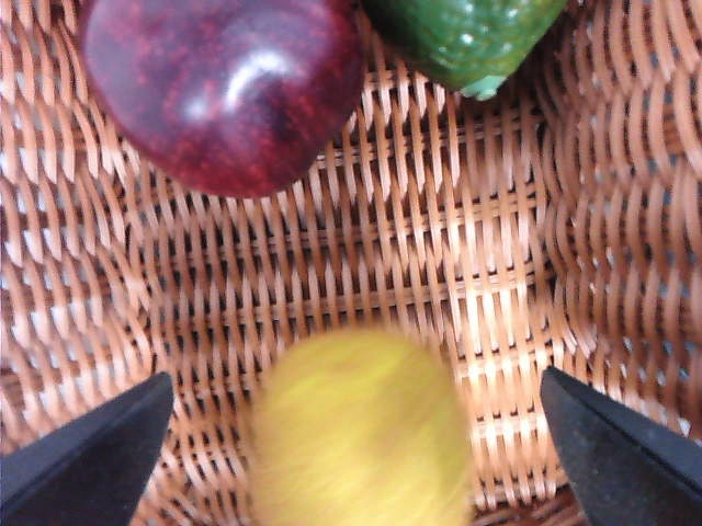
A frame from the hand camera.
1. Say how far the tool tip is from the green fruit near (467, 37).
about 83 millimetres
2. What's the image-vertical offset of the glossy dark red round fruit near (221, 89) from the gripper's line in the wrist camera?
up: 69 millimetres
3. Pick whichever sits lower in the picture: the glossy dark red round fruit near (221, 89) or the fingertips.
the fingertips
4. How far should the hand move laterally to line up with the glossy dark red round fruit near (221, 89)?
left: 29 millimetres
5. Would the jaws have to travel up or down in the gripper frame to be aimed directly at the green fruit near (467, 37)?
up
